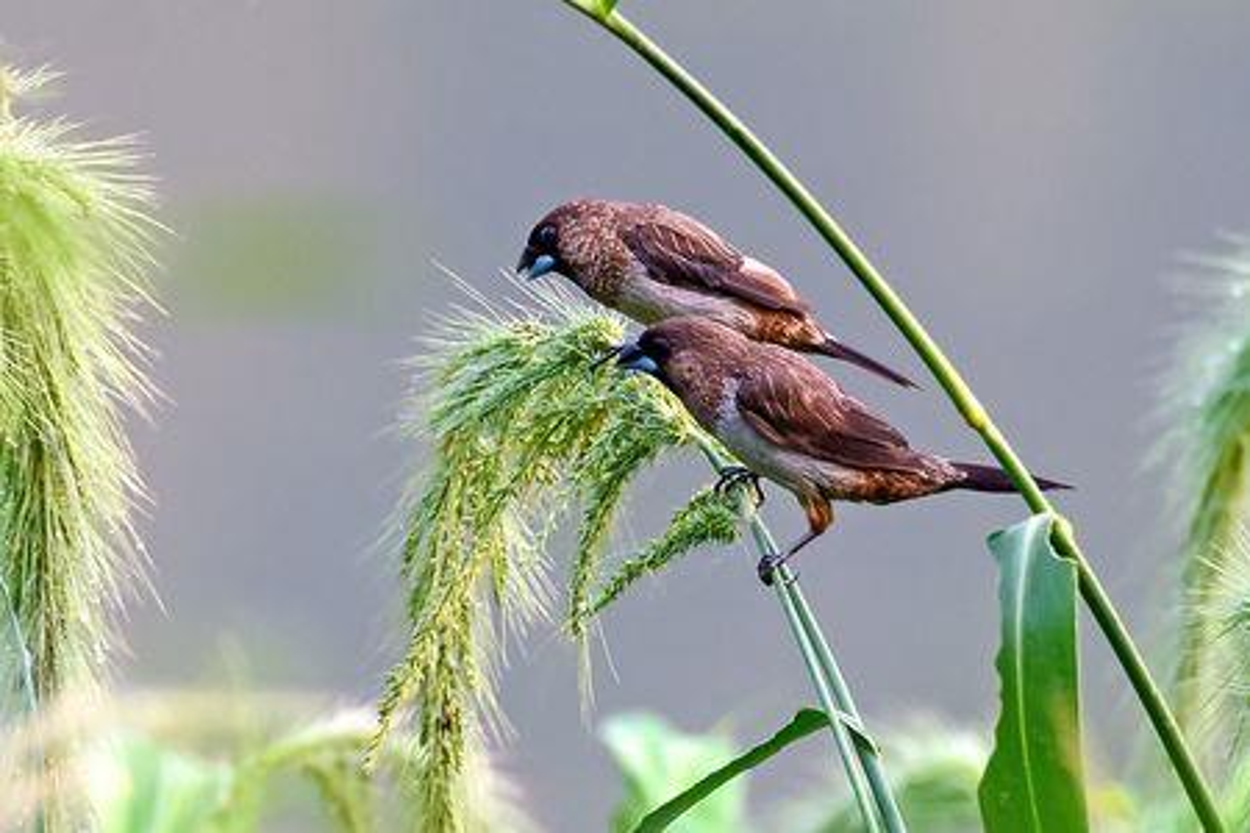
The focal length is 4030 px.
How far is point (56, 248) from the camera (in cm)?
95.2
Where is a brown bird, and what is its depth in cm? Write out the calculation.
Location: (795, 423)
Edges: (623, 345), (1062, 484)
Apparent size = √((1062 - 623)² + (484 - 345)²) = 460 px
True size ≈ 11.0 cm
Distance from the camera = focal length · true size / apparent size = 4030 · 11.0 / 460 = 96.4 cm
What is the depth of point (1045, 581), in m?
0.83
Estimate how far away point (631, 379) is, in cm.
94.8
